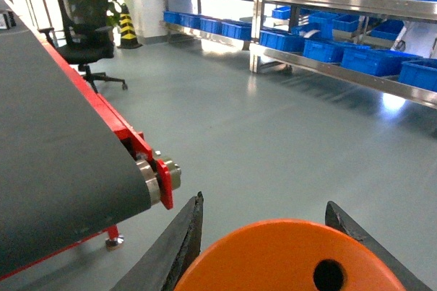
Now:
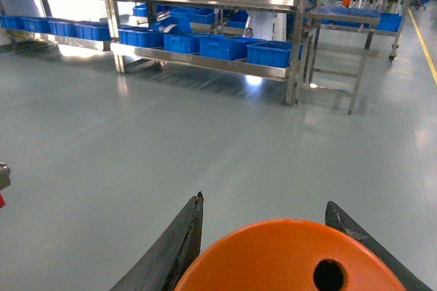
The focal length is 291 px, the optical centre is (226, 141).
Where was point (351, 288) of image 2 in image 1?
on the gripper
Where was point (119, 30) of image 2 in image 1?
[261, 31]
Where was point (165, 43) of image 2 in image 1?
[305, 49]
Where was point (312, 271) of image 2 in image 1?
on the gripper
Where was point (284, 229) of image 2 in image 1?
on the gripper
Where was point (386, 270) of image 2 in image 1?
on the gripper
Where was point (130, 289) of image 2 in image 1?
on the gripper
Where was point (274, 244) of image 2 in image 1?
on the gripper
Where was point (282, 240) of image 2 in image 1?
on the gripper
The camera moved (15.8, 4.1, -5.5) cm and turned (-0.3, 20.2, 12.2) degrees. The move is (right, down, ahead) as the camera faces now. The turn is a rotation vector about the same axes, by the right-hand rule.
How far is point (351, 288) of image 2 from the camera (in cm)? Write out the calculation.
In image 1: it moves with the camera, so can't triangulate
Depth by eye ≈ 5.9 cm
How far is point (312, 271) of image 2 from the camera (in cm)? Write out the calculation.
In image 1: it moves with the camera, so can't triangulate
Depth by eye ≈ 6.0 cm
